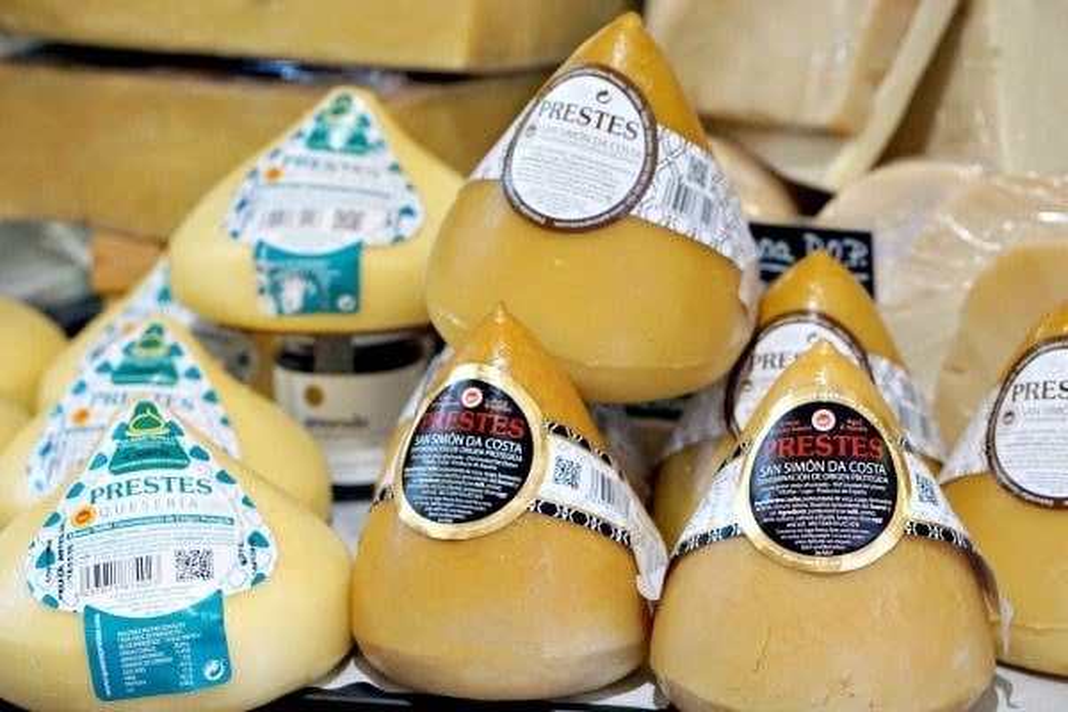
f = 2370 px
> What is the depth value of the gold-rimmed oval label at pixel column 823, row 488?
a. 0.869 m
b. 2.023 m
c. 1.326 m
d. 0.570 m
a
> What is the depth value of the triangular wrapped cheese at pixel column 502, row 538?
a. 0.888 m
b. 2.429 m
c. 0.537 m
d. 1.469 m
a
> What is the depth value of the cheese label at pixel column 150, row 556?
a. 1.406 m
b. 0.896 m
b
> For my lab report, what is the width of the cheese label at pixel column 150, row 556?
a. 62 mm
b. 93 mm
b
